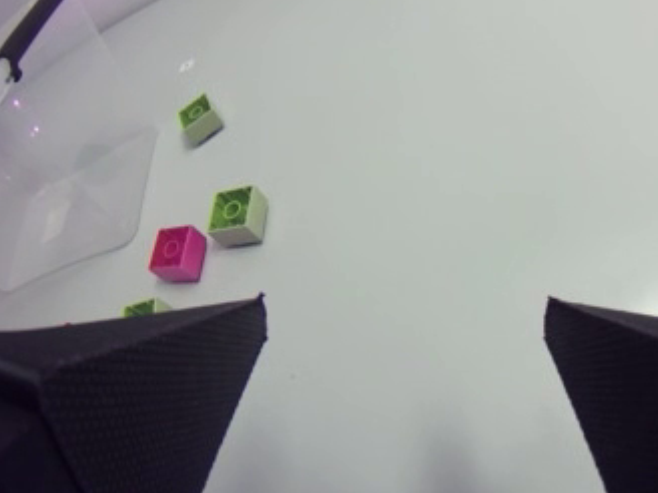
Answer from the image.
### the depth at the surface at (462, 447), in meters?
0.191

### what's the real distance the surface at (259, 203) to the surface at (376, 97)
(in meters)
0.115

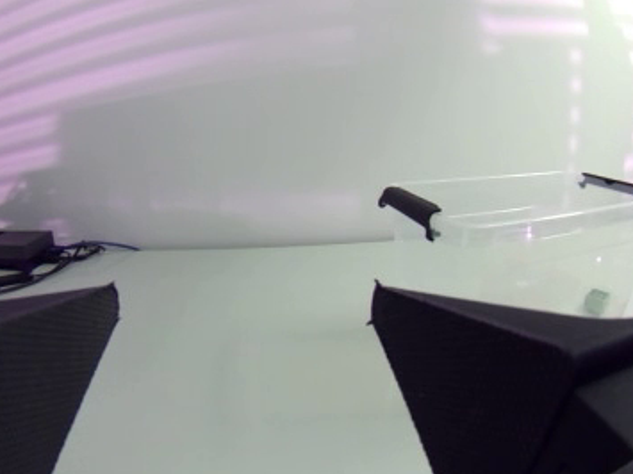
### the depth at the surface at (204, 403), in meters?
0.351

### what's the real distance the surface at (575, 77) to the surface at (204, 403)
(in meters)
0.986

